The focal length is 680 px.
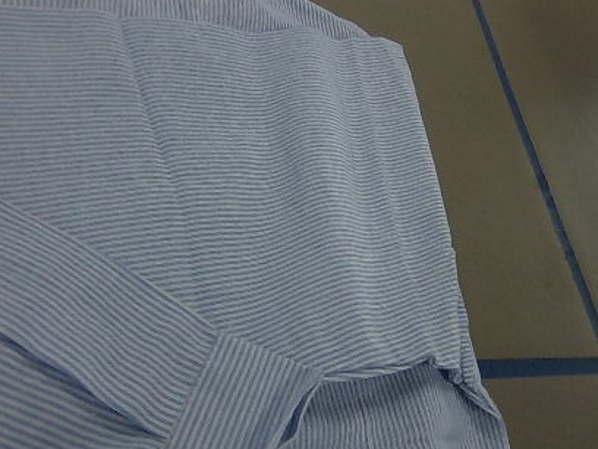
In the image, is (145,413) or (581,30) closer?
(145,413)

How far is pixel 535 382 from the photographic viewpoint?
1.164 feet

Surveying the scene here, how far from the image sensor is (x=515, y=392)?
0.343 m

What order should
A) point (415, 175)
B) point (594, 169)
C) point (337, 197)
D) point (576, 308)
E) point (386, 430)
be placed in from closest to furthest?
point (386, 430) < point (337, 197) < point (415, 175) < point (576, 308) < point (594, 169)

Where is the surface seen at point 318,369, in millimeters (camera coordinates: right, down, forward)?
(8, 57, 267)

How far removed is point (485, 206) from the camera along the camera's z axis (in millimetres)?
409

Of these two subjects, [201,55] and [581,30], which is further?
[581,30]

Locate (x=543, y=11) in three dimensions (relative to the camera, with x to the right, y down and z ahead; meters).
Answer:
(0.220, -0.193, 0.600)

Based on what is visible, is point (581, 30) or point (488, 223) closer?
point (488, 223)

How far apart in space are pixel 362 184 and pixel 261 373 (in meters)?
0.138

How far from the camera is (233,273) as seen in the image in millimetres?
288

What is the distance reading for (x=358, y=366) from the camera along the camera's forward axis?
272mm

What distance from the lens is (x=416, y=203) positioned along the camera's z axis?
37.0cm

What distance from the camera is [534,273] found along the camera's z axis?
0.402 meters

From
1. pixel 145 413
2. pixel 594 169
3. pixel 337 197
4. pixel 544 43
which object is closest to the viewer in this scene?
pixel 145 413

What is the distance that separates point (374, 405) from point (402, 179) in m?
0.137

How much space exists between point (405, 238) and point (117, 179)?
0.491ft

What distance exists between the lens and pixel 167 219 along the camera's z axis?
0.285 meters

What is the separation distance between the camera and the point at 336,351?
27.4cm

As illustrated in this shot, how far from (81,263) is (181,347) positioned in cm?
4.7

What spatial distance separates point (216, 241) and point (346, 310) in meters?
0.063

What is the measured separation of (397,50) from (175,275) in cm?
23.4

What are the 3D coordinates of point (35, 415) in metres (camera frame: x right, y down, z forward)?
(-0.079, 0.058, 0.213)
